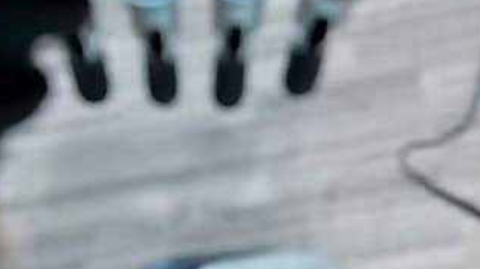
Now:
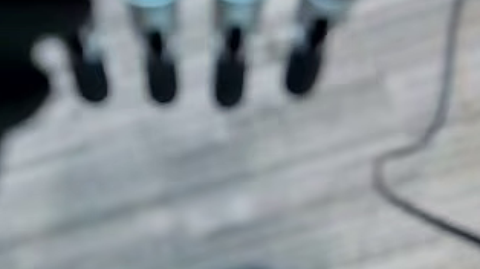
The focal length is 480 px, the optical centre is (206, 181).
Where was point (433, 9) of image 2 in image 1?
[475, 9]
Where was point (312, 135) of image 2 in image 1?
[339, 123]
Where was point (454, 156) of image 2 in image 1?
out of view
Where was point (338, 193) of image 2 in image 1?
[359, 183]
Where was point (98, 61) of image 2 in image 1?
on the gripper
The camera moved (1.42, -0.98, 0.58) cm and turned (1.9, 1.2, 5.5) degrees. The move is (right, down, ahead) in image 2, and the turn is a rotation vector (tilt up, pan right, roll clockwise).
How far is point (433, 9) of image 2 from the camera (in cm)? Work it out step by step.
In image 1: (475, 9)
Lens distortion: small
Without the rotation = (475, 9) rotated by (-1.9, -1.2, -5.5) degrees = (442, 5)
Disparity in x = 442 - 433 = 9 px, too small to triangulate
Depth: about 61.6 cm
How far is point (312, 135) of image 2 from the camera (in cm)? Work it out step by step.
In image 1: (339, 123)
Lens distortion: small
Without the rotation = (339, 123) rotated by (-1.9, -1.2, -5.5) degrees = (322, 127)
Disparity in x = 322 - 312 = 10 px
Pixels from centre = 322 - 206 = 116 px
Depth = (focal length * move right - pixels from centre * move ahead) / disparity = (480 * 1.42 - 116 * 0.58) / 10 = (681.6 - 67.28) / 10 = 614.32 / 10 = 61.4 cm
